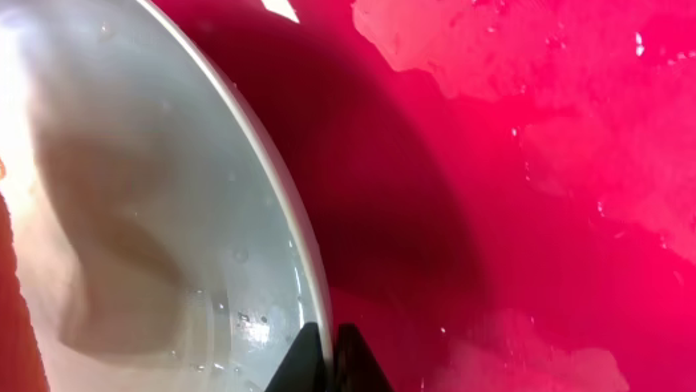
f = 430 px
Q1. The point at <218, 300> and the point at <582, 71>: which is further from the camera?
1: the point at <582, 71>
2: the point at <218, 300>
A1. 2

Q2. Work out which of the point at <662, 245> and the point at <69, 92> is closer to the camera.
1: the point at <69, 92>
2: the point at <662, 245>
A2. 2

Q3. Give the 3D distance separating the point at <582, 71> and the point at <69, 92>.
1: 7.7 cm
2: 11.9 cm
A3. 2

